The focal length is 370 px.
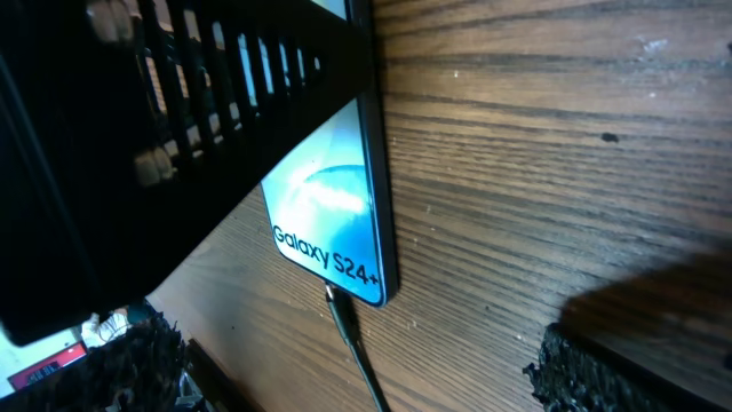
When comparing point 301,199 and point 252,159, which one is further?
point 301,199

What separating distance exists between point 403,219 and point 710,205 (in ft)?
0.257

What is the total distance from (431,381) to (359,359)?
4.3 cm

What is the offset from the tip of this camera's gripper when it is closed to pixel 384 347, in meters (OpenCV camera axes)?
(0.010, 0.029, 0.072)

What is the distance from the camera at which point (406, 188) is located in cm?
12.2

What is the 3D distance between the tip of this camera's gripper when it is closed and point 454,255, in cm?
4.2

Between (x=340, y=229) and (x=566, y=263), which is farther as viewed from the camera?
(x=340, y=229)

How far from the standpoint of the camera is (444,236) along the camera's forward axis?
0.387 ft

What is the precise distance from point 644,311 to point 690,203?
1.10 inches

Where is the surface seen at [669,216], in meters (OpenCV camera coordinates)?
(0.062, 0.002, 0.074)

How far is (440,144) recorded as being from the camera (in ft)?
0.349

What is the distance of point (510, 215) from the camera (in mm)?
99

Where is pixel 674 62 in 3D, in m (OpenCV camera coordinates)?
(0.055, -0.025, 0.065)

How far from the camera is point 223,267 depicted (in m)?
0.290

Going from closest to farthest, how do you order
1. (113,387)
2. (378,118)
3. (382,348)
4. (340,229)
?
(113,387)
(378,118)
(340,229)
(382,348)

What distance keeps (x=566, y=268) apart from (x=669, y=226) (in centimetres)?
2.5

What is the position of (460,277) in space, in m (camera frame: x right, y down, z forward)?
(0.031, 0.023, 0.119)

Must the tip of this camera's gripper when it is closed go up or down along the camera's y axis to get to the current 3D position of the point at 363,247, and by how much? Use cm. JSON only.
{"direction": "up", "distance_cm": 1.9}

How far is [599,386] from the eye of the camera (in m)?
0.072

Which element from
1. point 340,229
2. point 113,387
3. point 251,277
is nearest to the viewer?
point 113,387

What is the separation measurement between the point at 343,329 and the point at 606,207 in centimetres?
12.8

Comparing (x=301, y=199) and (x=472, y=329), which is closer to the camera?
(x=472, y=329)

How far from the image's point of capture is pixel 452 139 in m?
0.103

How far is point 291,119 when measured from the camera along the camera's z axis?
0.263 feet

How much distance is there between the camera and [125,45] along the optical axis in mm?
50

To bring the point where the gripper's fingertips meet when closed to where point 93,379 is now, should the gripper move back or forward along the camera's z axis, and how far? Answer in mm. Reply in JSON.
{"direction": "back", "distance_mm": 30}
